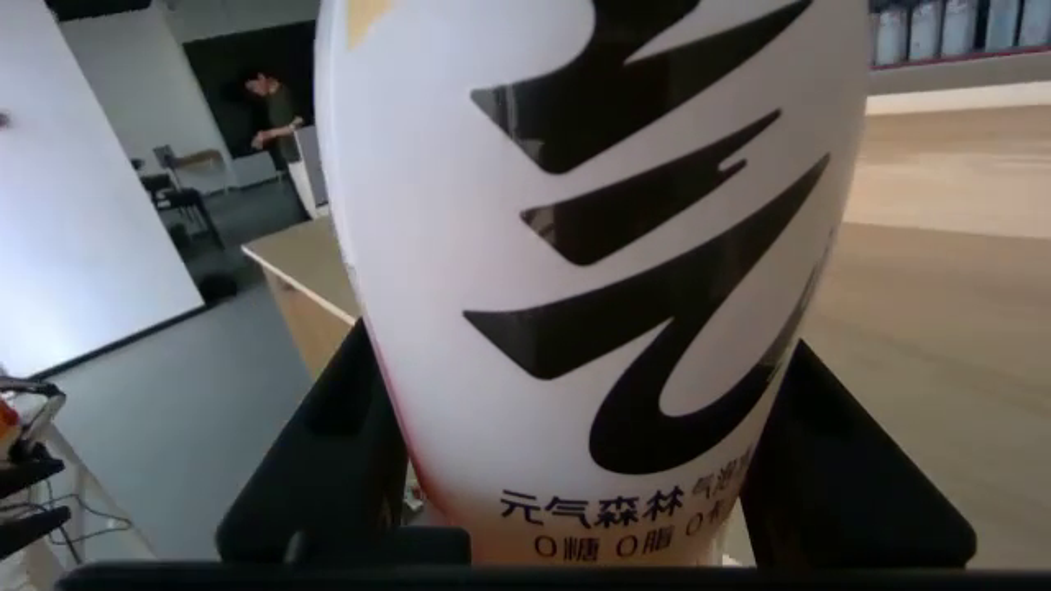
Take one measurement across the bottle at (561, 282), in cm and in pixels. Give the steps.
Actual size ≈ 5.7 cm
Opposite edges: (353, 282), (816, 282)
Apparent size = 816 - 353 = 463 px
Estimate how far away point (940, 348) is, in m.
0.42
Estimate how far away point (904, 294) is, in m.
0.50
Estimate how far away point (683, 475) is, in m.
0.07
